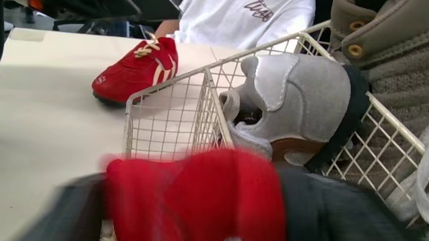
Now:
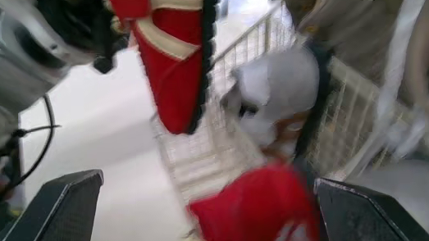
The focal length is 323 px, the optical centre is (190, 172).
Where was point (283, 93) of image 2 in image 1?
[299, 107]
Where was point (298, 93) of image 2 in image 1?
[317, 114]
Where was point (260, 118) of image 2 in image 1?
[258, 129]
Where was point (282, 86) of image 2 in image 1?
[302, 97]
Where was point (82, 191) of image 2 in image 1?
on the gripper
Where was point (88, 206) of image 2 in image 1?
on the gripper
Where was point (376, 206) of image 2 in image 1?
on the gripper
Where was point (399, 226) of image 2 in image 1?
on the gripper
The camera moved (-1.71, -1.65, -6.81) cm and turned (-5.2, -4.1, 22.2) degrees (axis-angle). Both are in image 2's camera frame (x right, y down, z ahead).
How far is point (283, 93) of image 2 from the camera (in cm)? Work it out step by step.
Same point in image 1: (299, 107)
Lens distortion: small
Corrected for the turn = (299, 107) rotated by (5.2, 4.1, -22.2) degrees = (288, 31)
Shift in y = 31 - 93 = -62 px
Pixels from centre = 31 - 172 = -141 px
Depth = (focal length * move down - pixels from centre * move ahead) / shift = (323 * (-1.65) - (-141) * (-6.81)) / (-62) = (-532.95 - 960.21) / (-62) = -1493.16 / (-62) = 24.1 cm
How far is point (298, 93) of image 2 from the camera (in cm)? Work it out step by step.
Same point in image 1: (317, 114)
Lens distortion: small
Corrected for the turn = (317, 114) rotated by (5.2, 4.1, -22.2) degrees = (309, 30)
Shift in y = 30 - 93 = -63 px
Pixels from centre = 30 - 172 = -142 px
Depth = (focal length * move down - pixels from centre * move ahead) / shift = (323 * (-1.65) - (-142) * (-6.81)) / (-63) = (-532.95 - 967.02) / (-63) = -1499.97 / (-63) = 23.8 cm
